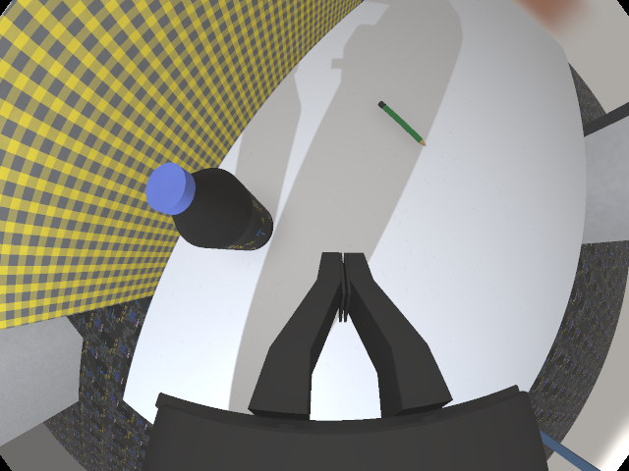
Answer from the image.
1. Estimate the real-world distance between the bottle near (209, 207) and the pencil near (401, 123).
about 12.9 inches
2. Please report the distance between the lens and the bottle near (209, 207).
about 6.0 inches
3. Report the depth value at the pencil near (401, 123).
about 13.4 inches
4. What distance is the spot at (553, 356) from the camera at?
about 45.7 inches
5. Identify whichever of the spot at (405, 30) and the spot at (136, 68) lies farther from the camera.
the spot at (405, 30)
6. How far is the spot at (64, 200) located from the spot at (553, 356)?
about 119.6 inches
